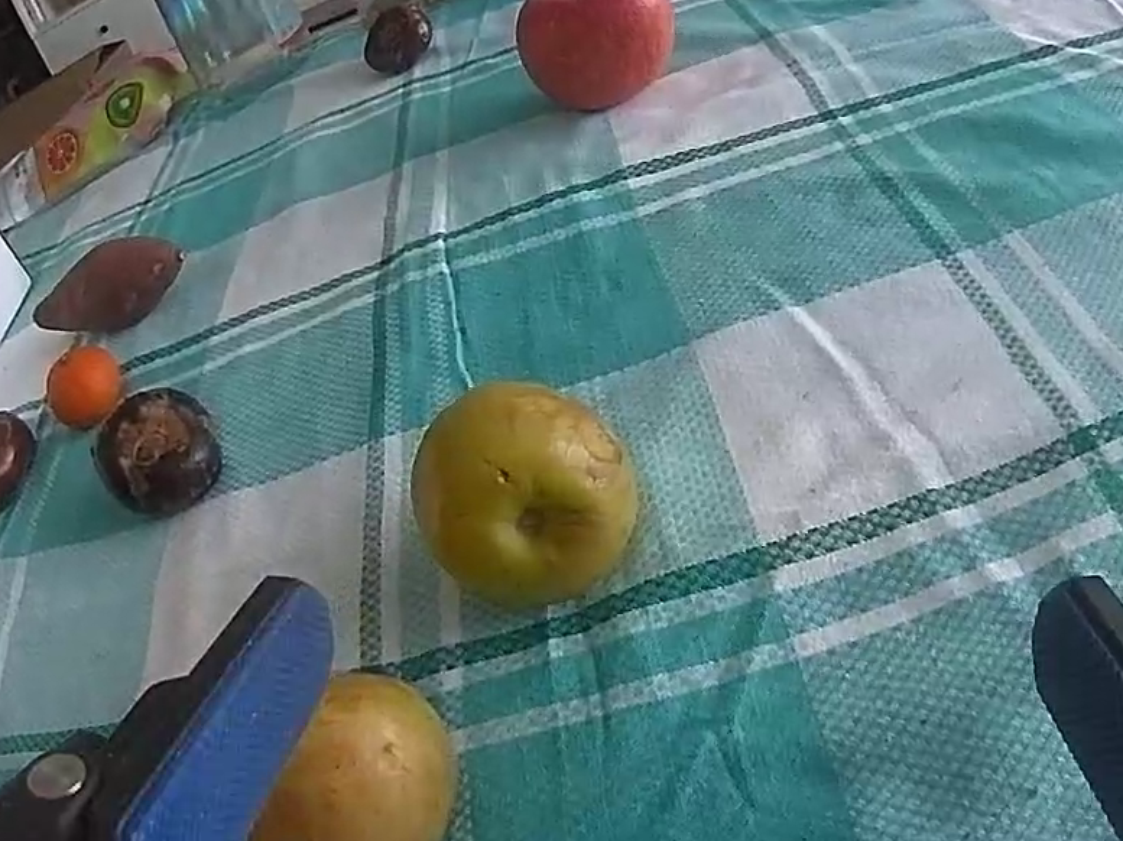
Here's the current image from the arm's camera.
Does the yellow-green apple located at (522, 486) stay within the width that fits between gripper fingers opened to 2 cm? No
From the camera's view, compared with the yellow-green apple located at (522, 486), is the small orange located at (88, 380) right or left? Left
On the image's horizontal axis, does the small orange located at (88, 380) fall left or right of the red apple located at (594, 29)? Left
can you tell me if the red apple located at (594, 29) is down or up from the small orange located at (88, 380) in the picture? Up
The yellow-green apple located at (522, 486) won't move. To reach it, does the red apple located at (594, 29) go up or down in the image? Down
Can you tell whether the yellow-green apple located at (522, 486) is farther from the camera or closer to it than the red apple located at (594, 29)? Closer
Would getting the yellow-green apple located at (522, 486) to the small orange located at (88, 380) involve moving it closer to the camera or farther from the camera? Farther
